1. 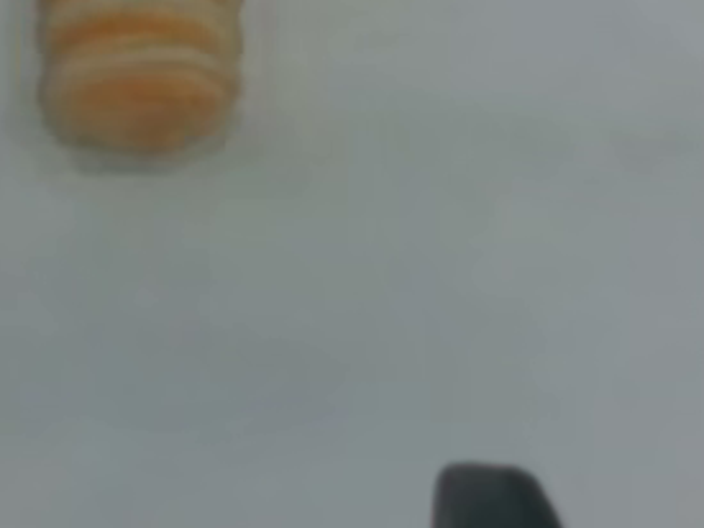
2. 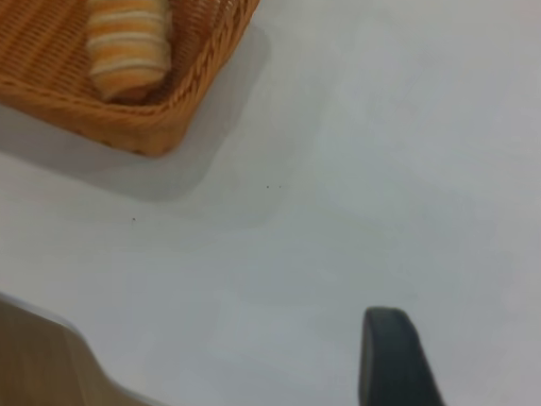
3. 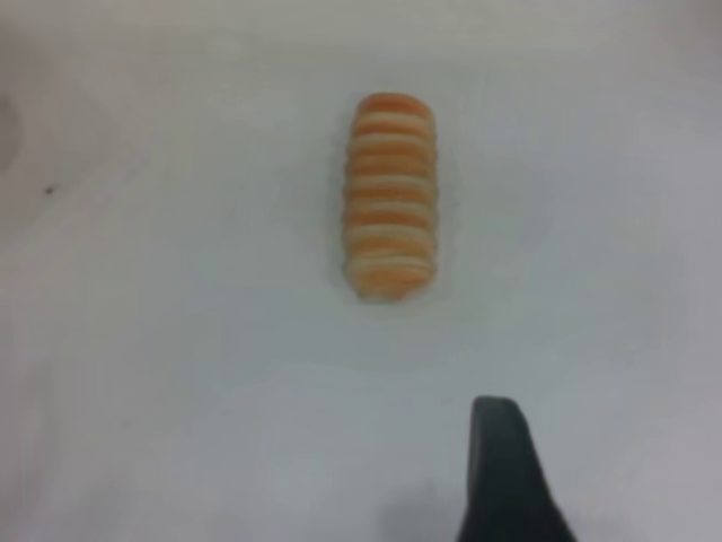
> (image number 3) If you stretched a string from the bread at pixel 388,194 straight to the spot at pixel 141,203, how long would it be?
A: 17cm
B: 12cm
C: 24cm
A
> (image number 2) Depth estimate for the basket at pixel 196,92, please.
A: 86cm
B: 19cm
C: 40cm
C
